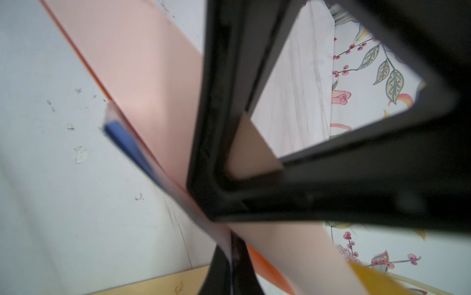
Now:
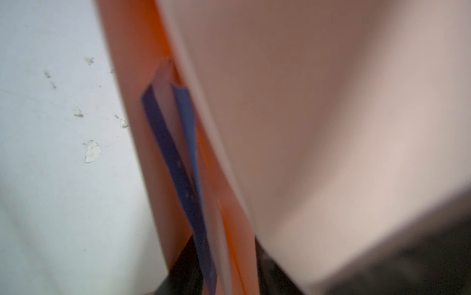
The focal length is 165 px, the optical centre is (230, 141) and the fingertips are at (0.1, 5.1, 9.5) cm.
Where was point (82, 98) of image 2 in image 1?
[73, 116]
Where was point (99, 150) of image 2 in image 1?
[87, 154]
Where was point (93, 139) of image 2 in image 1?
[81, 145]
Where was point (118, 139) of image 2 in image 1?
[102, 145]
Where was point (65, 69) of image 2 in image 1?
[61, 97]
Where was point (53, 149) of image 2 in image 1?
[52, 153]
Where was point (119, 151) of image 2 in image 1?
[102, 154]
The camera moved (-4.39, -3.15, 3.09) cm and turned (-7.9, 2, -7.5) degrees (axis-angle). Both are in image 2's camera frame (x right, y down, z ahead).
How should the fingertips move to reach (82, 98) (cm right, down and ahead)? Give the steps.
In image 1: (73, 116)
Lens distortion: small
Corrected for the turn = (73, 116) rotated by (7.9, -2, 7.5) degrees = (61, 68)
Shift in y = 68 - 98 = -30 px
Pixels from centre = 68 - 141 = -73 px
Depth = (focal length * move down - pixels from centre * move ahead) / shift = (165 * (-3.15) - (-73) * 3.09) / (-30) = (-519.75 - (-225.57)) / (-30) = -294.18 / (-30) = 9.8 cm
Right of the camera ≈ -8.8 cm
Down from the camera ≈ -2.4 cm
From the fingertips = (right, down, depth) - fingertips = (-8.8, -2.4, 9.8) - (0.1, 5.1, 9.5) = (-8.9, -7.5, 0.3) cm
Between the fingers? no
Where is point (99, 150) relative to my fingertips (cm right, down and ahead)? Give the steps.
In image 1: (87, 154)
Lens distortion: small
Corrected for the turn = (87, 154) rotated by (7.9, -2, 7.5) degrees = (77, 111)
Shift in y = 111 - 150 = -39 px
Pixels from centre = 111 - 141 = -30 px
Depth = (focal length * move down - pixels from centre * move ahead) / shift = (165 * (-3.15) - (-30) * 3.09) / (-39) = (-519.75 - (-92.7)) / (-39) = -427.05 / (-39) = 11.0 cm
Right of the camera = (x - centre x) * depth / focal length = (99 - 230) * 11.0 / 165 = -8.7 cm
Down from the camera = (y - centre y) * depth / focal length = (150 - 141) * 11.0 / 165 = 0.6 cm
From the fingertips = (right, down, depth) - fingertips = (-8.7, 0.6, 11.0) - (0.1, 5.1, 9.5) = (-8.8, -4.5, 1.5) cm
Between the fingers? no
